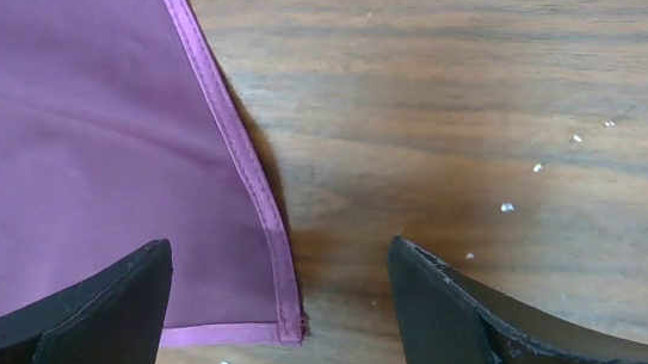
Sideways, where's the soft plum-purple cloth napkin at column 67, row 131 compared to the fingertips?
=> left by 3.3 inches
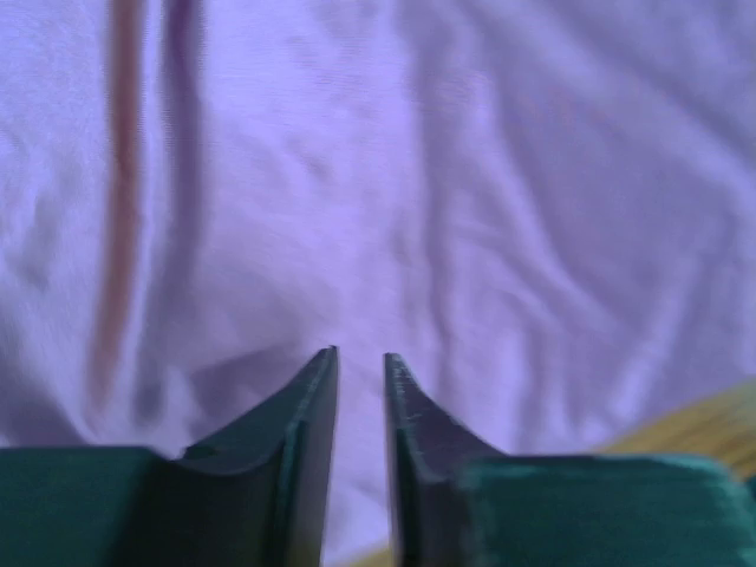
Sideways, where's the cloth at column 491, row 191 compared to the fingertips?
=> right by 2.4 inches
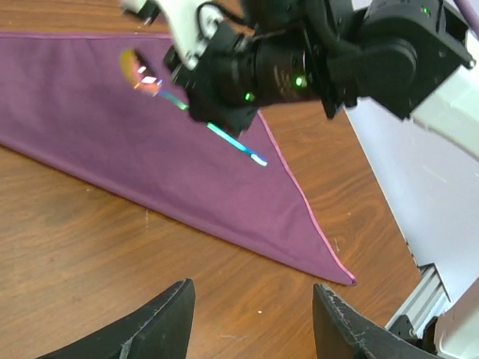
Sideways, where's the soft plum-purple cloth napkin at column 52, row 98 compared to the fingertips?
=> left by 8.9 inches
